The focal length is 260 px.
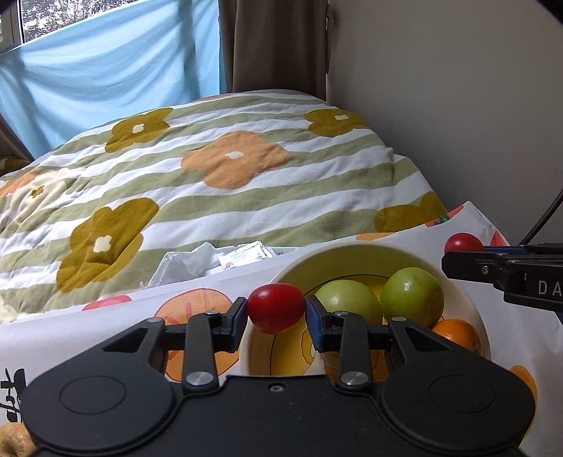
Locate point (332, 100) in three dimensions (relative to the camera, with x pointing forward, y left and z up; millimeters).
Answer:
(1190, -286, 743)

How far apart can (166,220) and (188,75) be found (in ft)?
3.420

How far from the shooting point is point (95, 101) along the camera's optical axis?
3.155ft

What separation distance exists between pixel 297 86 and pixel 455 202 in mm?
969

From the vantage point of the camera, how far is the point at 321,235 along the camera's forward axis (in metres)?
0.510

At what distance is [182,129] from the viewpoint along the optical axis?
31.76 inches

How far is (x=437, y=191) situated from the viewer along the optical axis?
793 millimetres

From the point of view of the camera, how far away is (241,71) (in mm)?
1068

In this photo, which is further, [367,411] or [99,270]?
[99,270]

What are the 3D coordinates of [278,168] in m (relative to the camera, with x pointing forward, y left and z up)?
(0.671, -0.004, 0.198)

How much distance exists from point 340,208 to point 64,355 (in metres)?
0.545

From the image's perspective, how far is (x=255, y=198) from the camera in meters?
0.591

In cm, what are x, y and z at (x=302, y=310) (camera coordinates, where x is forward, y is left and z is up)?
(14.4, -1.4, -3.7)

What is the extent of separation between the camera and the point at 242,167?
662 millimetres

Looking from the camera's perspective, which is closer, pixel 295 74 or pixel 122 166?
pixel 122 166

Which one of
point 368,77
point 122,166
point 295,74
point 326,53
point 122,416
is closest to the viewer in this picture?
point 122,416

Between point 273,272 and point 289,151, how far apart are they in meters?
0.558

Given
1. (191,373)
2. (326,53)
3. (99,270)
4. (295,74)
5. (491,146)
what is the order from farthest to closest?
(295,74), (326,53), (491,146), (99,270), (191,373)

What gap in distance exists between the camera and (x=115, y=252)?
0.497 meters

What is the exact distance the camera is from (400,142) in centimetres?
88.5

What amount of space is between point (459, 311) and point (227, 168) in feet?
1.992

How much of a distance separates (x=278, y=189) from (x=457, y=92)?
2.105 ft

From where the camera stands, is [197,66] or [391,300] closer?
[391,300]
